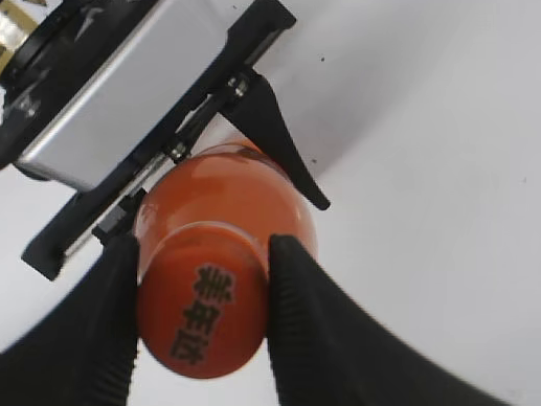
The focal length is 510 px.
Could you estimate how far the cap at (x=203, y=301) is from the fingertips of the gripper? 1.9 centimetres
